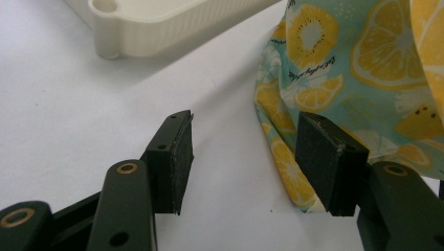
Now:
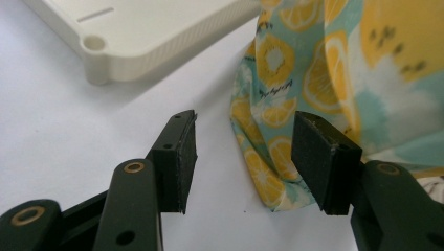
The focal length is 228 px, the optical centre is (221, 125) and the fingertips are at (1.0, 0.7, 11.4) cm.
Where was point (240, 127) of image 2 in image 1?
[266, 114]
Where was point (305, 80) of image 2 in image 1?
[353, 54]
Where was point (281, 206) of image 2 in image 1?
[315, 206]
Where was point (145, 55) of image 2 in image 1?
[163, 23]
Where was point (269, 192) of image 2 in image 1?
[301, 190]
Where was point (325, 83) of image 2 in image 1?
[383, 55]
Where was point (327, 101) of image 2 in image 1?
[387, 77]
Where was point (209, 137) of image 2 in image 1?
[232, 124]
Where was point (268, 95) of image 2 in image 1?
[302, 76]
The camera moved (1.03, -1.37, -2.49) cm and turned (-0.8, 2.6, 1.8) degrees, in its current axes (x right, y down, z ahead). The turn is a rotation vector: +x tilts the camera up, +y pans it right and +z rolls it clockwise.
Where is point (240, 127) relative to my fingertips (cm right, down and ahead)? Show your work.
Same point in image 1: (266, 114)
Lens distortion: small
With the camera's turn undone = (266, 114) rotated by (0.8, -2.6, -1.8) degrees = (255, 110)
Parallax in y = 110 − 127 = -17 px
Pixels from centre = 110 − 125 = -15 px
Depth = (focal length × move down − pixels from centre × move ahead) / parallax = (228 × (-1.37) − (-15) × (-2.49)) / (-17) = (-312.36 − 37.35) / (-17) = -349.71 / (-17) = 20.6 cm
Right of the camera = (x − centre x) × depth / focal length = (240 − 221) × 20.6 / 228 = 1.7 cm
Down from the camera = (y − centre y) × depth / focal length = (127 − 125) × 20.6 / 228 = 0.2 cm
From the fingertips = (right, down, depth) − fingertips = (1.7, 0.2, 20.6) − (1.0, 0.7, 11.4) = (0.7, -0.5, 9.2) cm
Between the fingers? no
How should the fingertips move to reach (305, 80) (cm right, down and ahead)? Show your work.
Same point in image 1: (353, 54)
Lens distortion: small
With the camera's turn undone = (353, 54) rotated by (0.8, -2.6, -1.8) degrees = (338, 48)
Parallax in x = 338 − 305 = 33 px
Pixels from centre = 338 − 221 = 117 px
Depth = (focal length × move right − pixels from centre × move ahead) / parallax = (228 × 1.03 − 117 × (-2.49)) / 33 = (234.84 − (-291.33)) / 33 = 526.17 / 33 = 15.9 cm
Right of the camera = (x − centre x) × depth / focal length = (305 − 221) × 15.9 / 228 = 5.9 cm
Down from the camera = (y − centre y) × depth / focal length = (80 − 125) × 15.9 / 228 = -3.1 cm
From the fingertips = (right, down, depth) − fingertips = (5.9, -3.1, 15.9) − (1.0, 0.7, 11.4) = (4.9, -3.8, 4.5) cm
Between the fingers? no
